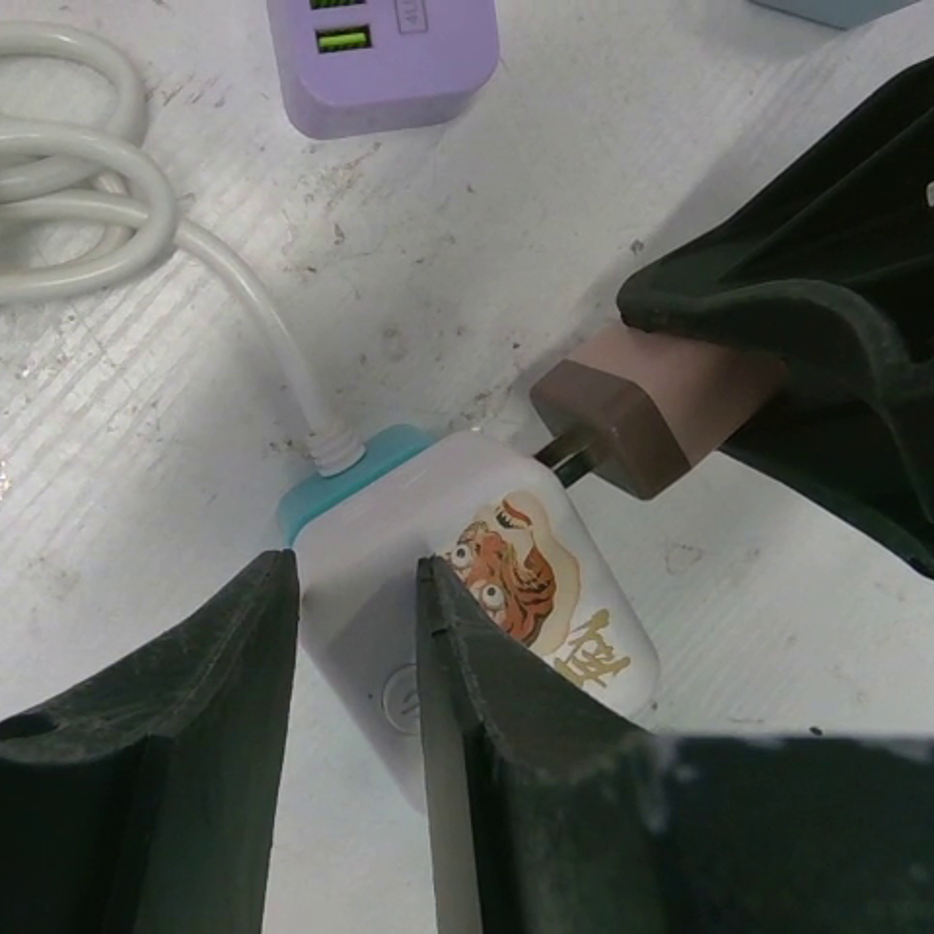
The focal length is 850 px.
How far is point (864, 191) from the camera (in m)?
0.150
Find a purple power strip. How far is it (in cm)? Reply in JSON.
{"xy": [384, 59], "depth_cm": 19.1}
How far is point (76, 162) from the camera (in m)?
0.197
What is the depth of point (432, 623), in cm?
11.1
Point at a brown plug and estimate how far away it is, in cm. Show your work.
Location: (646, 397)
Edge pixels: (532, 391), (730, 433)
Size in pixels = sqrt((730 - 532)**2 + (433 - 391)**2) = 202 px
Actual size ~ 4.7 cm
Depth = focal length * actual size / size in pixels = 850 * 4.7 / 202 = 19.8 cm
